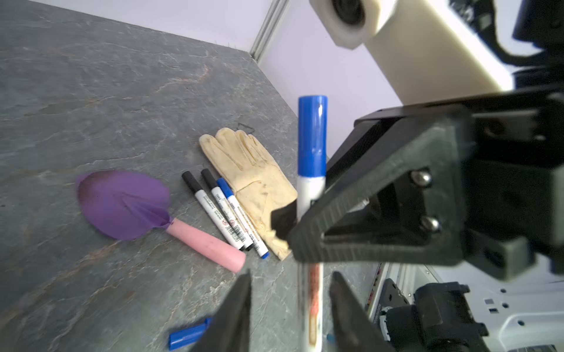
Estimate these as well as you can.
If a robot asked for the rightmost of the purple trowel and the cream glove picked the purple trowel, did it make a mistake? Yes.
Camera's-eye view: which sideways move, right or left, would carry the gripper clear of the cream glove? Right.
Imagine wiping the image blank with a sideways stroke beginning at the right border. Does the purple trowel vanish ahead of the centre point? No.
Suppose a depth-based mist overlay is applied to the picture. Which of the purple trowel or the cream glove would be hidden less by the mist? The purple trowel.
